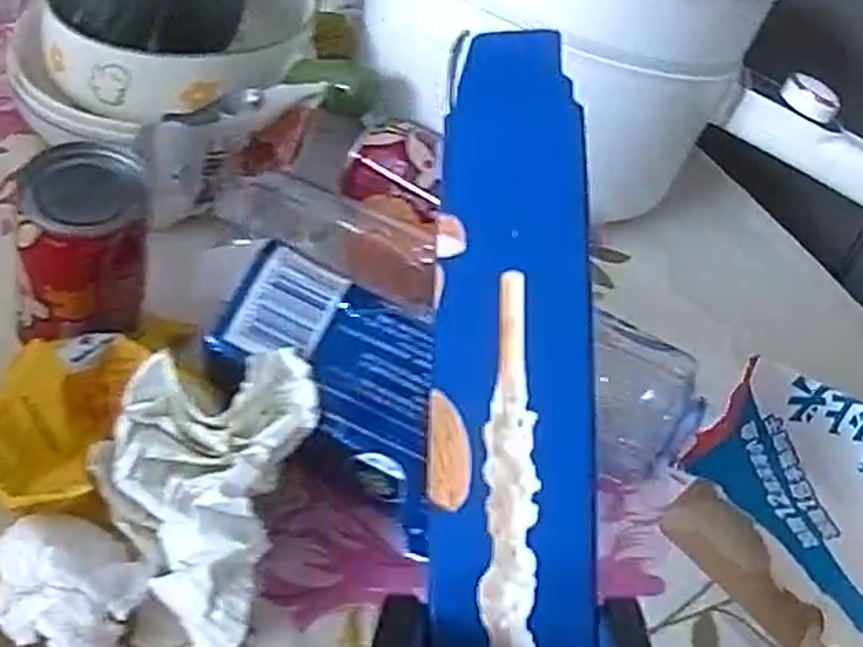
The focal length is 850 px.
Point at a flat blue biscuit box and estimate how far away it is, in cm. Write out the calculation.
Position in the image: (509, 426)
Opposite edges: (430, 562), (594, 563)
Size in pixels = sqrt((594 - 430)^2 + (563 - 562)^2) = 164 px
Physical size: about 2.3 cm
Distance = focal length * physical size / size in pixels = 850 * 2.3 / 164 = 11.9 cm
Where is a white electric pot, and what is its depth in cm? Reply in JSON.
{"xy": [588, 2], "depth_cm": 36.0}
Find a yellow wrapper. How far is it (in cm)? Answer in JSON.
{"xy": [41, 442], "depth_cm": 25.5}
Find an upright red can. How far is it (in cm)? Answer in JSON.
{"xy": [81, 236], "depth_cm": 25.2}
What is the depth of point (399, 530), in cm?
31.5
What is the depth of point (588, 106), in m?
0.405
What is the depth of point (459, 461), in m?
0.120
